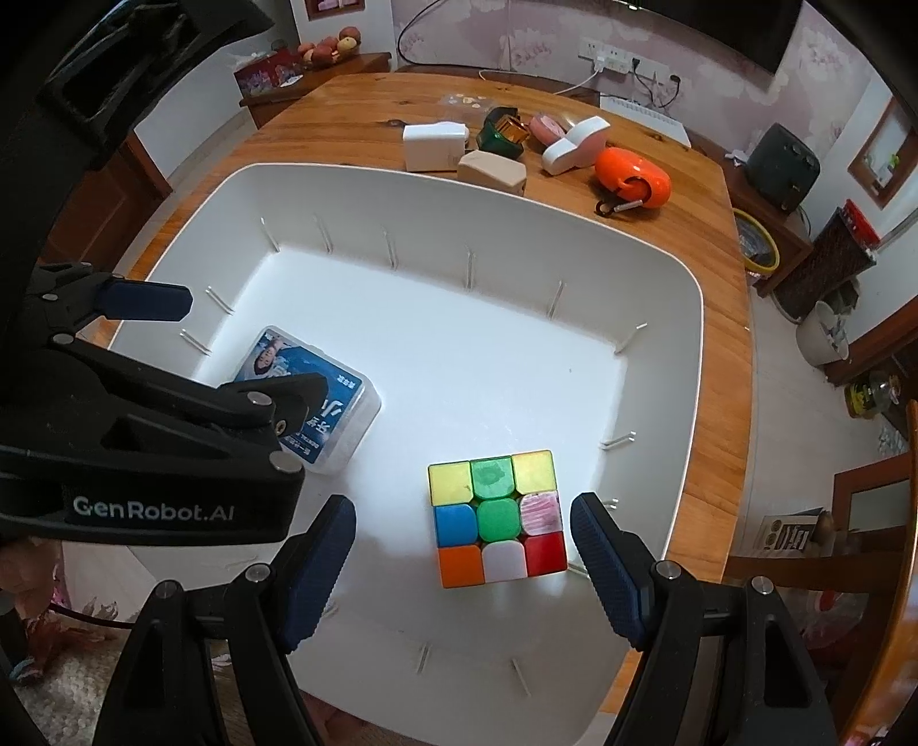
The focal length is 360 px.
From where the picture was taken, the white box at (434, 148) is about 0.250 metres away.
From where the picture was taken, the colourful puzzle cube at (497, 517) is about 0.140 metres away.
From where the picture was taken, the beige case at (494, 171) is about 0.247 metres away.
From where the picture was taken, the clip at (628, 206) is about 0.249 metres away.
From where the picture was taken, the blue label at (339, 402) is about 0.176 metres away.
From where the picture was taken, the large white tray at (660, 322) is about 0.177 metres away.
